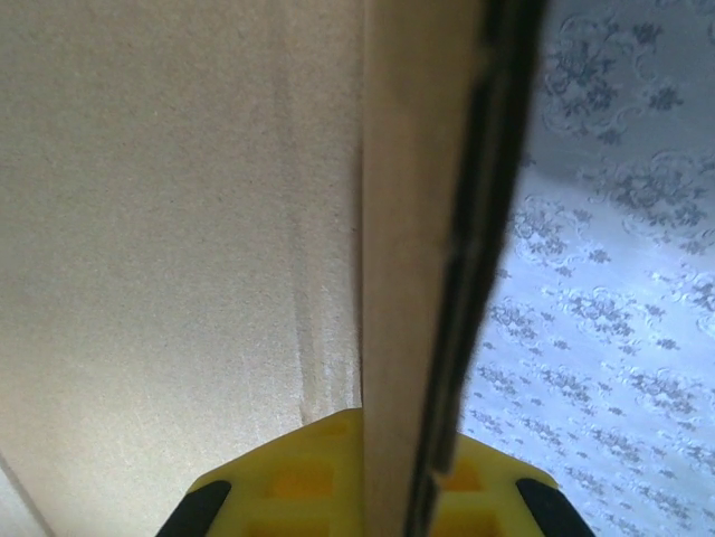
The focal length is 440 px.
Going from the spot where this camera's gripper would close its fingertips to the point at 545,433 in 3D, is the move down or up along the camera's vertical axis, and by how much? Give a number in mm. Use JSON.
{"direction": "down", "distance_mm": 157}

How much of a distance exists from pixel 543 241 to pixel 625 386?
6.30 inches

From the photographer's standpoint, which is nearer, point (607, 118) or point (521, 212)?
point (607, 118)

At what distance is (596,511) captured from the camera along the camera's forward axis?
0.562m

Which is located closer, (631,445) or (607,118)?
(607,118)

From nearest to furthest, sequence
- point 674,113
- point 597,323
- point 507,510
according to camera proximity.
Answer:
point 507,510 < point 674,113 < point 597,323

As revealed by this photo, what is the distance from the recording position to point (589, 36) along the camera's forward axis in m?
0.223

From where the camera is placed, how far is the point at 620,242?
289 millimetres

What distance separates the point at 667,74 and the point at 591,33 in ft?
0.138

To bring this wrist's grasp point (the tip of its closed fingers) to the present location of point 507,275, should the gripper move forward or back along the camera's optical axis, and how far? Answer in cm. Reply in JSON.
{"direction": "forward", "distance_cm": 28.3}

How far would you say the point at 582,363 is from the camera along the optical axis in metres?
0.390

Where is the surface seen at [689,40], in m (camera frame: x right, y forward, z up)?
(0.151, 0.200, 0.105)

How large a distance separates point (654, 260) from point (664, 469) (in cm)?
26.1

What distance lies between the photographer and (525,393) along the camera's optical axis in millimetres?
480

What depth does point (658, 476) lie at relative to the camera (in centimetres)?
42.9

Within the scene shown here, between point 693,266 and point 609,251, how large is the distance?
0.048 metres

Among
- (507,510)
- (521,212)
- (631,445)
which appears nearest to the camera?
(507,510)

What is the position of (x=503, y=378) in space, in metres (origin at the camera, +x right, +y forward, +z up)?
(0.157, 0.489, -0.122)

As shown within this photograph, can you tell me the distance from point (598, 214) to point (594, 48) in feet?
0.343

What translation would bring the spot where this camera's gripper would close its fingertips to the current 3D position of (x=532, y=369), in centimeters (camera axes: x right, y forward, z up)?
(17.1, 35.1, -6.7)

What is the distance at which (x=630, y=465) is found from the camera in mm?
447

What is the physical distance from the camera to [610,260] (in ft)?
0.993

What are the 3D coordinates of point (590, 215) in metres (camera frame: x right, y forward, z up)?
(0.151, 0.290, 0.036)

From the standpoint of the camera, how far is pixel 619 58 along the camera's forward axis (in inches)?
8.70

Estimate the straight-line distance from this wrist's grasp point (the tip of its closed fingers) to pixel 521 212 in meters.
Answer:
0.270

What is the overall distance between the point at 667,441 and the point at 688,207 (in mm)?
250
